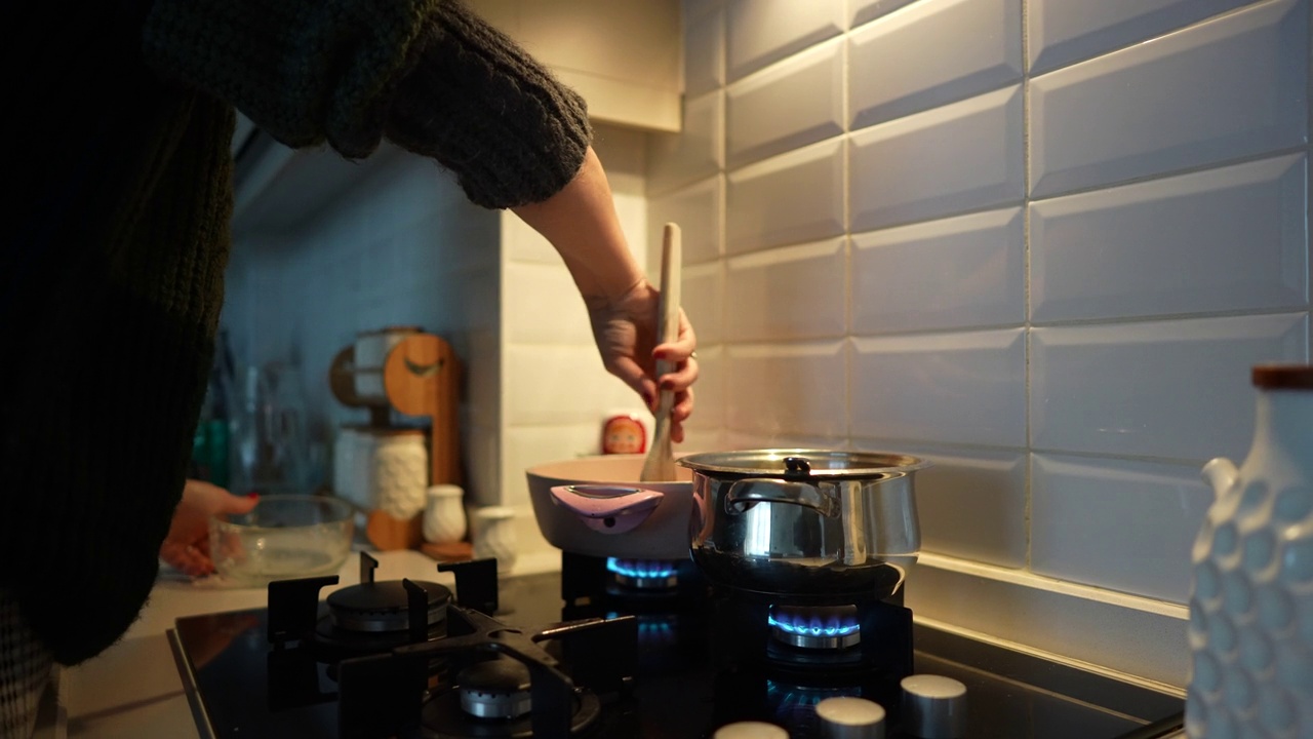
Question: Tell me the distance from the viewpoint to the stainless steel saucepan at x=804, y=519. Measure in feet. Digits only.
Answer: 3.0

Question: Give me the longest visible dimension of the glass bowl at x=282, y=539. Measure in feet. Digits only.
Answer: 0.5

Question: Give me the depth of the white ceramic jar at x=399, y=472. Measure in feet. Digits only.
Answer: 4.8

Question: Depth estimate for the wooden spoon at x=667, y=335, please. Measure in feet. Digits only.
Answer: 3.8

